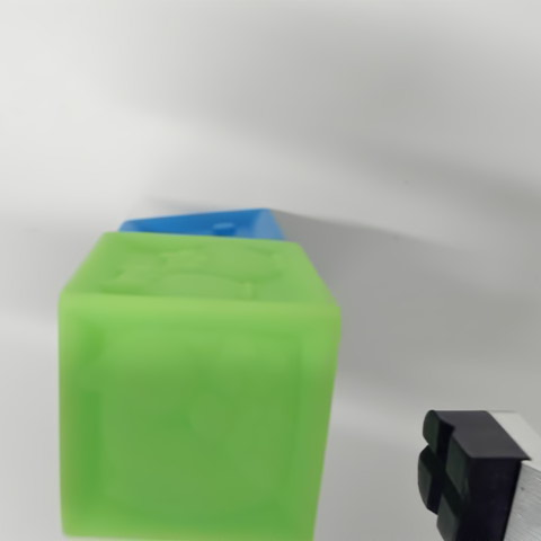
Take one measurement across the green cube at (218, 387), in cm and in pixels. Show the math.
True size ≈ 5.2 cm
Endpoints: (60, 383), (331, 390)
Apparent size = sqrt((331 - 60)^2 + (390 - 383)^2) = 271 px
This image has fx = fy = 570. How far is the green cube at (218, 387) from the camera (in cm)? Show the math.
Distance = focal length * true size / apparent size = 570 * 5.2 / 271 = 10.9 cm
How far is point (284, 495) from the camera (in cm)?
11.6
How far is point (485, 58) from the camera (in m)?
0.19
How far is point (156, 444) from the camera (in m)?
0.11
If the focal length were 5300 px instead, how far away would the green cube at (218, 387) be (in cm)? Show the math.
Distance = focal length * true size / apparent size = 5300 * 5.2 / 271 = 101.7 cm
